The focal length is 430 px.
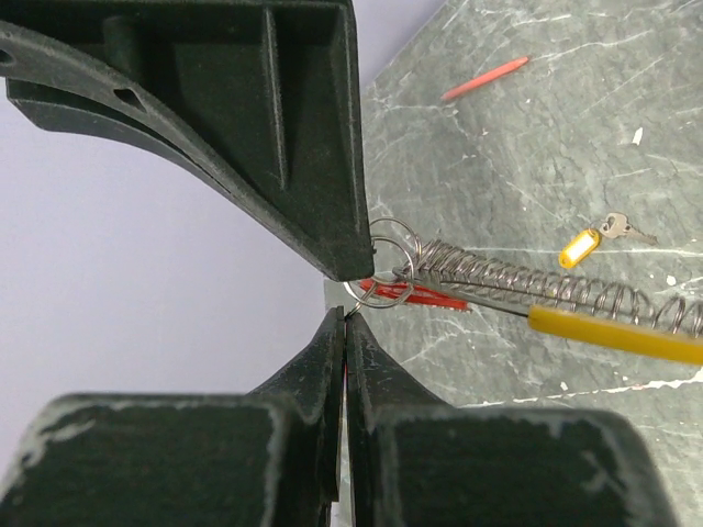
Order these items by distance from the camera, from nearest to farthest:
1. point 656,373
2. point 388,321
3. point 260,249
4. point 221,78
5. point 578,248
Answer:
point 221,78 < point 656,373 < point 578,248 < point 388,321 < point 260,249

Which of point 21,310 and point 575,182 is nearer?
point 575,182

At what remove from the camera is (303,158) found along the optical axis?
0.128 meters

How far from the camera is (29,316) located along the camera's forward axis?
0.584 meters

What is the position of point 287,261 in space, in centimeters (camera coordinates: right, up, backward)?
(-12.5, 0.9, -85.3)

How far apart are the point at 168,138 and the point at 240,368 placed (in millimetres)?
654

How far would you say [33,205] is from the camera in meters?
0.627

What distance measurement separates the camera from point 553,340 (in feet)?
1.489

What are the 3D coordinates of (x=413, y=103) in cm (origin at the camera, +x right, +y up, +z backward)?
(10.3, 26.8, -70.6)

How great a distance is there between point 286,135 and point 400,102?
0.663 m

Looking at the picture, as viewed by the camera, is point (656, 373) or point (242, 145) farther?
point (656, 373)

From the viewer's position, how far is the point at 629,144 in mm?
414

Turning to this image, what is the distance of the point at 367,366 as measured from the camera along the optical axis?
9.2 centimetres

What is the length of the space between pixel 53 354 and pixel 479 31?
2.448ft

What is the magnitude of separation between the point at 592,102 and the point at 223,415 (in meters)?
0.529

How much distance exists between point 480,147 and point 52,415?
1.963ft

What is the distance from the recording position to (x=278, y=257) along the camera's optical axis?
844 millimetres

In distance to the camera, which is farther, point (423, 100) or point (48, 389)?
point (423, 100)

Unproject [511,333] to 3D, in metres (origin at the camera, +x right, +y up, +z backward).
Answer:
(0.186, -0.077, -0.496)

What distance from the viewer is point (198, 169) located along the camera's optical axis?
5.43 inches

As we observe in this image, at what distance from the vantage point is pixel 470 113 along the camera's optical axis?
1.956ft

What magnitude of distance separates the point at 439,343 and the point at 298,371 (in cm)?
51.9

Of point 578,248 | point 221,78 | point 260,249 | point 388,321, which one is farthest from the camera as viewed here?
point 260,249
